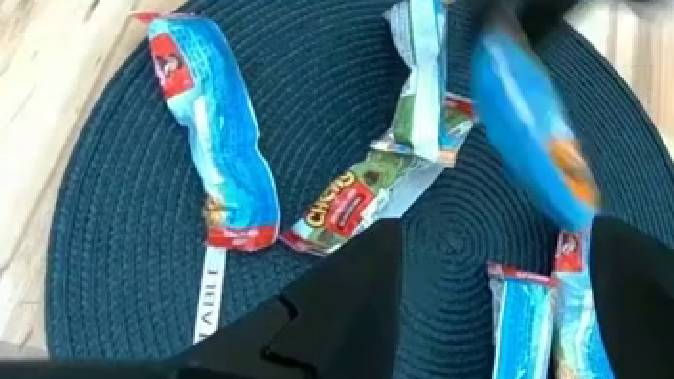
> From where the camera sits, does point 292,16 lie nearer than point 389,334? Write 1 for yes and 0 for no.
0
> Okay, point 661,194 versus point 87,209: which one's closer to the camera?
point 87,209
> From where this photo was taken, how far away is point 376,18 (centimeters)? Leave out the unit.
36.8
